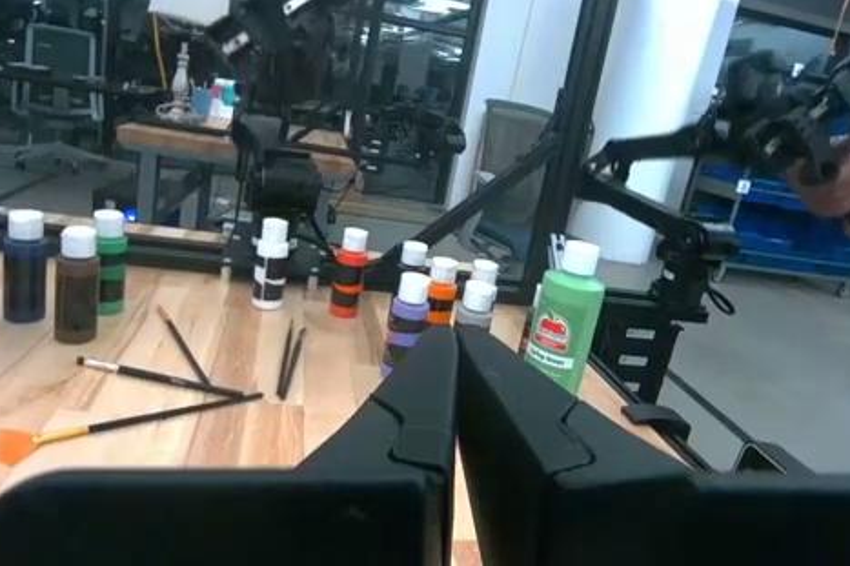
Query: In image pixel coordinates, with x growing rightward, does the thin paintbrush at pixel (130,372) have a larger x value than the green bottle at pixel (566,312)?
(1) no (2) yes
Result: 1
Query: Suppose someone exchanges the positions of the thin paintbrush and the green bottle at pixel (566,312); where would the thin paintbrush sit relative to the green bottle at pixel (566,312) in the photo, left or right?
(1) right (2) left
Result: 1
